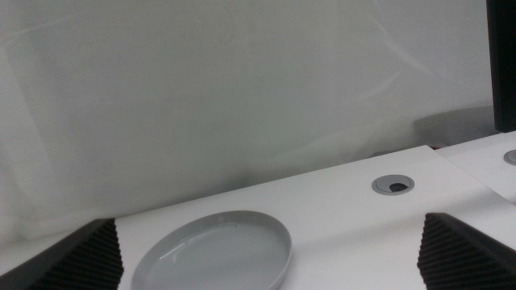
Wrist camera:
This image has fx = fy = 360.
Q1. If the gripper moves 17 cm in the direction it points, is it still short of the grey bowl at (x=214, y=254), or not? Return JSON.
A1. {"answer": true}

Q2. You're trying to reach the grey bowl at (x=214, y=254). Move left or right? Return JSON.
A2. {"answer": "left"}

